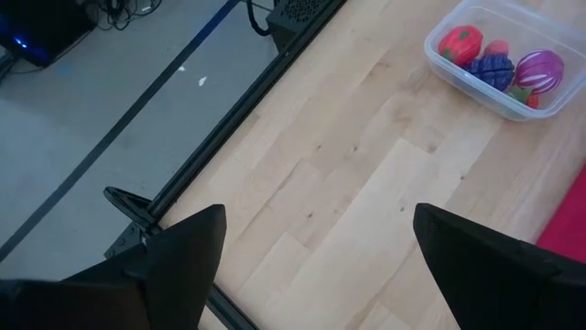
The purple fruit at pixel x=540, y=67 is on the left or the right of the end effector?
right
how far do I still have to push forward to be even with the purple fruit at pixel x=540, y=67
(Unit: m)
0.27
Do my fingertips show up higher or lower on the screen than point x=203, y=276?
higher
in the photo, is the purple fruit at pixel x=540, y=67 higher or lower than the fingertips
higher
